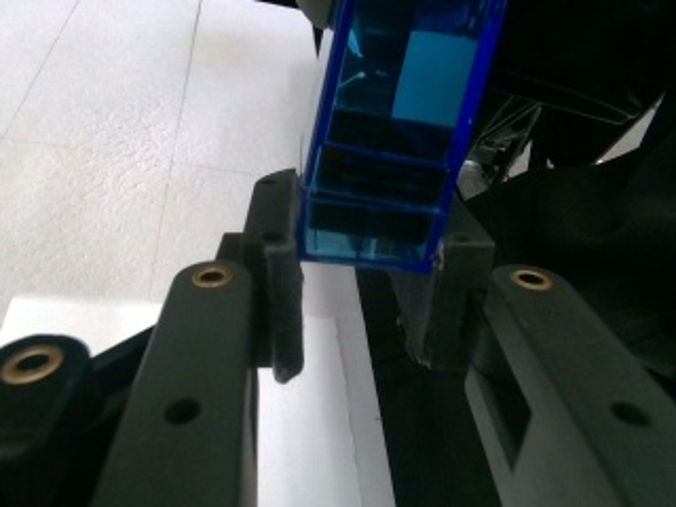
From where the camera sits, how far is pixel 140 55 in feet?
1.086

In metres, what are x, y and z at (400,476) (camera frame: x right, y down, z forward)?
(0.027, 0.096, 0.198)

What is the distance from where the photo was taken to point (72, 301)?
0.201 metres

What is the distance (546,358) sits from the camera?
0.064m

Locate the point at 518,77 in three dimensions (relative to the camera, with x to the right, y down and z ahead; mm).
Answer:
(135, -132, 349)

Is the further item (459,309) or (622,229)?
(622,229)

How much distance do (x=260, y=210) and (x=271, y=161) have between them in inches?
8.42

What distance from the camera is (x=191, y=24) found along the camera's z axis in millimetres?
380

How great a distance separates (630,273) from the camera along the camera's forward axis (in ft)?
0.903

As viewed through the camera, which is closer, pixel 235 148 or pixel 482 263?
pixel 482 263

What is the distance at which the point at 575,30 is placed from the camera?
0.317m

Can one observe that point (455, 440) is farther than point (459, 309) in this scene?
Yes

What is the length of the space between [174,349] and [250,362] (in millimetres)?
11

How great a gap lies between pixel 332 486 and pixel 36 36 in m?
0.347

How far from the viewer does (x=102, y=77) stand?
0.995 feet

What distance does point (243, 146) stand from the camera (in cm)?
30.3

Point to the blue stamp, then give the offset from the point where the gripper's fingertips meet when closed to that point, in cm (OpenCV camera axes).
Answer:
(396, 117), offset (1.2, -2.1, -2.1)
